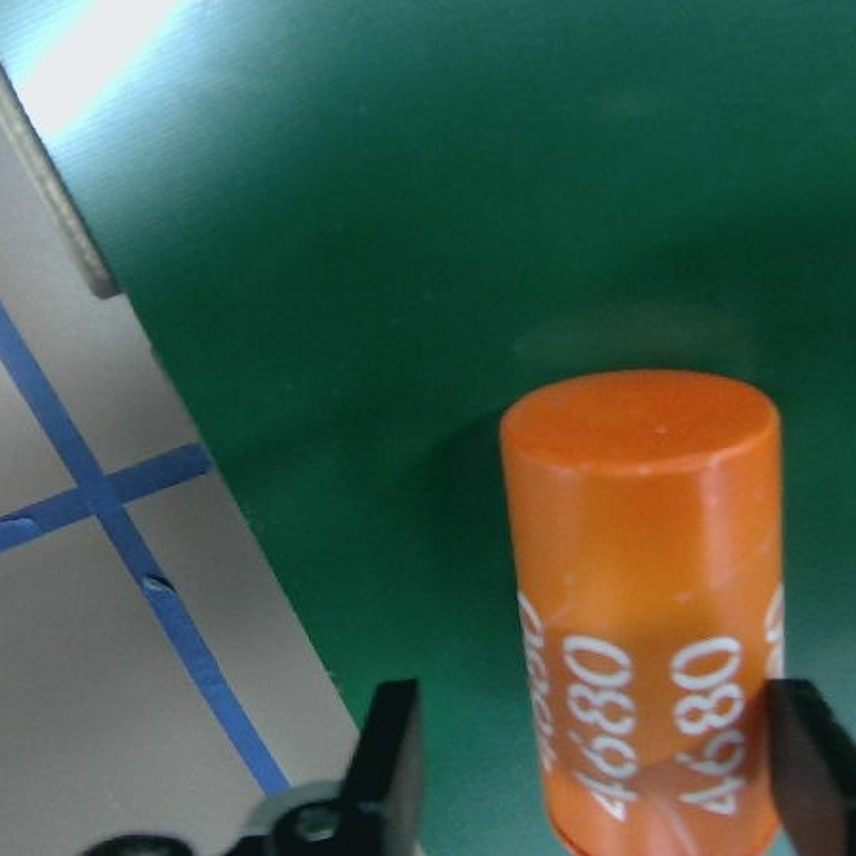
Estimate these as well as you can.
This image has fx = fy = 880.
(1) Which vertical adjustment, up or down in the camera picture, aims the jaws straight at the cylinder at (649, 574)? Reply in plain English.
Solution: It's up.
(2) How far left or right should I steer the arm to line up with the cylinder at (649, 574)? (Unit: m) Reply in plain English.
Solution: 0.007 m right or so.
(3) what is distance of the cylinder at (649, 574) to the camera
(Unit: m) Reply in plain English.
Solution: 0.132 m from the camera.
